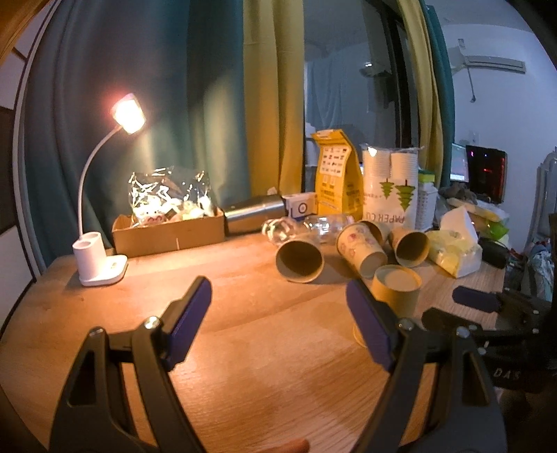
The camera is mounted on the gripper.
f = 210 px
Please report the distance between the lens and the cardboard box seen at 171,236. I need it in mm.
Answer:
421 millimeters or so.
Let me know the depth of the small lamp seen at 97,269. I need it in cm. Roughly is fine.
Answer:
I'd estimate 28 centimeters.
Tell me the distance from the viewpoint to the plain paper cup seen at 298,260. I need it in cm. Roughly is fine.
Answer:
Maybe 37 centimeters.
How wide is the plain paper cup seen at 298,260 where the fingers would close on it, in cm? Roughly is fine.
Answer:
Just about 8 centimeters.
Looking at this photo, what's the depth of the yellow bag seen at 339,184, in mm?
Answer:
The depth is 528 millimeters.
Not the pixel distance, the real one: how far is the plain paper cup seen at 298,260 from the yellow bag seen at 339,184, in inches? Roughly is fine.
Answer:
About 10 inches.
